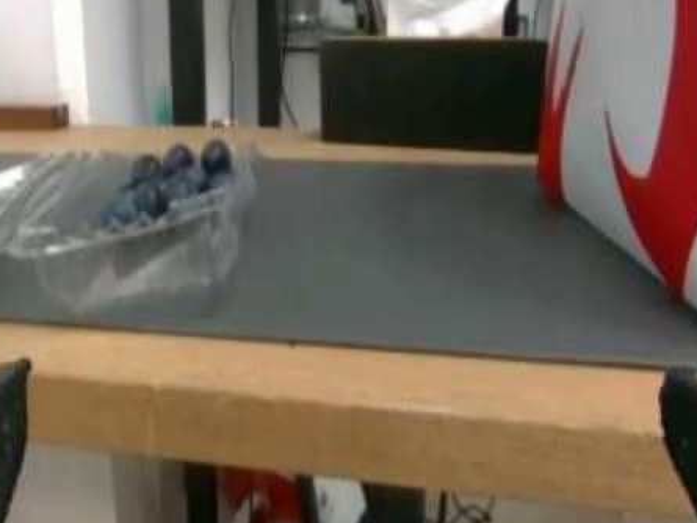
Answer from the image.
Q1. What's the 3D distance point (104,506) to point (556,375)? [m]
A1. 0.940

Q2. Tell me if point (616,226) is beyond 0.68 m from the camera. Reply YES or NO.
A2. NO

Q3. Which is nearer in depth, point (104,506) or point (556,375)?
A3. point (556,375)

